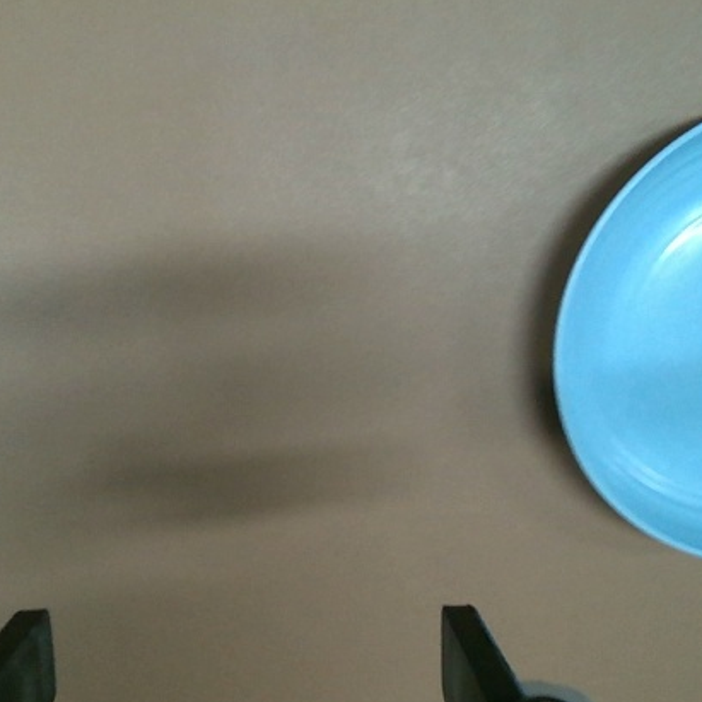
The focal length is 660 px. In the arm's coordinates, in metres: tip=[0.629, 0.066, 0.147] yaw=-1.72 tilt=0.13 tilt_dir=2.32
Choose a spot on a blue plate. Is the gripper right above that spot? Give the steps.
Blue plate: pixel (696, 337)
Spot straight below the gripper: (291, 434)
Gap right in the picture ~ 0.175 m
Gap up in the picture ~ 0.047 m
Picture right, in the arm's axes = (cos(yaw), sin(yaw)) = (cos(-1.72), sin(-1.72)) = (-0.149, -0.989)
Picture up, in the arm's axes = (-sin(yaw), cos(yaw)) = (0.989, -0.149)
Move = gap right * picture right + gap up * picture up = 0.175 * (-0.149, -0.989) + 0.047 * (0.989, -0.149) = (0.020, -0.180) m
New position = tip + move = (0.629, 0.066) + (0.020, -0.180) = (0.649, -0.114) m
Length of the move = sqrt(0.020**2 + (-0.180)**2) = 0.181 m
Lined up (within 0.02 m)? 0.181 >= 0.02, so no
